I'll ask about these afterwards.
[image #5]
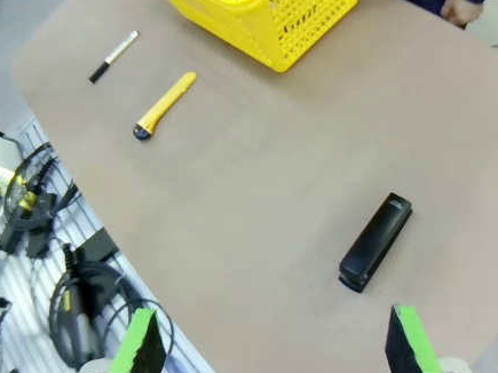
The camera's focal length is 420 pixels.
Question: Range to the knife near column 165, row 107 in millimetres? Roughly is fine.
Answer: 689 mm

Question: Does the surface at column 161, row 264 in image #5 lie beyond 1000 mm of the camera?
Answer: nope

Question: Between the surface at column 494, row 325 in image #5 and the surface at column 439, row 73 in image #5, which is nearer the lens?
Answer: the surface at column 494, row 325 in image #5

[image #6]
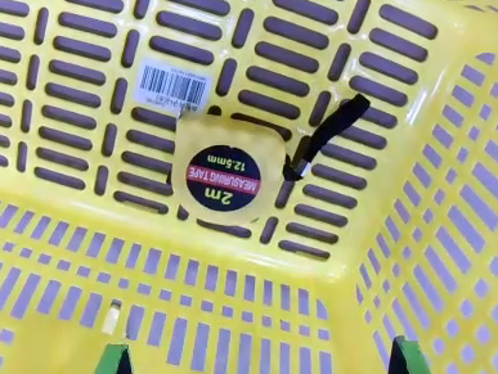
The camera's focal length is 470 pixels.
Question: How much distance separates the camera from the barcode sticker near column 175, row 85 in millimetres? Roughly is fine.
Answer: 262 mm

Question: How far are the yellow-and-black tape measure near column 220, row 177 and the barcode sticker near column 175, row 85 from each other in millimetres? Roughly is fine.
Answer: 59 mm

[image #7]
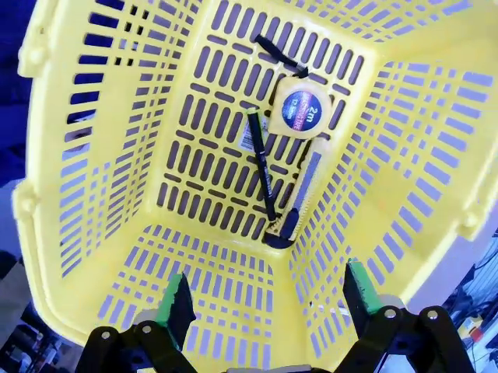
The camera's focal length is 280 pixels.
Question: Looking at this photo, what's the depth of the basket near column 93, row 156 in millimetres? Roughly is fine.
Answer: 182 mm

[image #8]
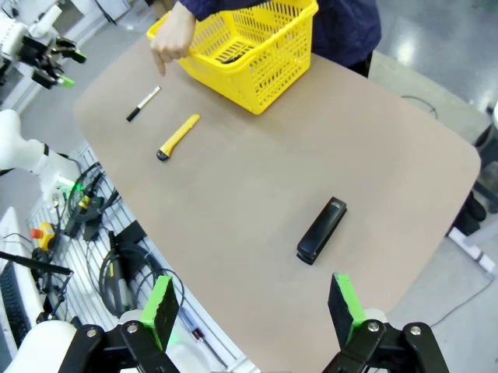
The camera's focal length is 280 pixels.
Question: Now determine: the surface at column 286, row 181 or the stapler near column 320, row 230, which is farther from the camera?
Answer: the surface at column 286, row 181

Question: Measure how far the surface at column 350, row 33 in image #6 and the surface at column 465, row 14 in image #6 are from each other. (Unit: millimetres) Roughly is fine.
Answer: 68 mm

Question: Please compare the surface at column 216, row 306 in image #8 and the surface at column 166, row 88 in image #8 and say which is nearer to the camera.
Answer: the surface at column 216, row 306 in image #8

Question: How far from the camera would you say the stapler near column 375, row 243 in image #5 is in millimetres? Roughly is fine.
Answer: 434 mm

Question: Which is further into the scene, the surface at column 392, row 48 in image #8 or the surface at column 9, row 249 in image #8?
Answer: the surface at column 392, row 48 in image #8

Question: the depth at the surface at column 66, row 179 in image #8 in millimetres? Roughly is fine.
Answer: 814 mm

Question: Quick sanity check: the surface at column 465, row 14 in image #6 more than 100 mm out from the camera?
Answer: yep

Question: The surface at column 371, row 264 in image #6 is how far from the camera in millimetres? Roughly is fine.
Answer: 293 mm

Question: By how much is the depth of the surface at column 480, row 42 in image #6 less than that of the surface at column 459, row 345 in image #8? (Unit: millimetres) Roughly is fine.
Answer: 592 mm

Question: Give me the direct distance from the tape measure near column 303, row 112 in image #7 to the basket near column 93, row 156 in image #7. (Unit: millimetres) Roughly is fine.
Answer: 194 mm

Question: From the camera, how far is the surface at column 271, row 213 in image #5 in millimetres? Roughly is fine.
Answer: 563 mm

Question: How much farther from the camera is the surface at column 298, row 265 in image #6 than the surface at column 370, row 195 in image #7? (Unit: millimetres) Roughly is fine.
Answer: 87 mm

